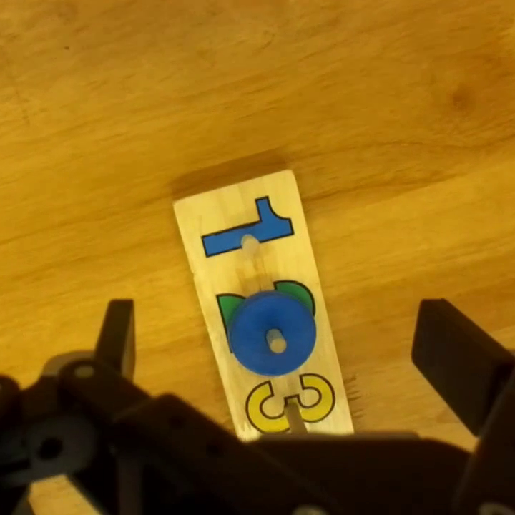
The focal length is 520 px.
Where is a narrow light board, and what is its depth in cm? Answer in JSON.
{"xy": [251, 208], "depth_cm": 22.6}
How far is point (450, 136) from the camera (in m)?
0.225
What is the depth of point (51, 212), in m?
0.233
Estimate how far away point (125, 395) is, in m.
0.103
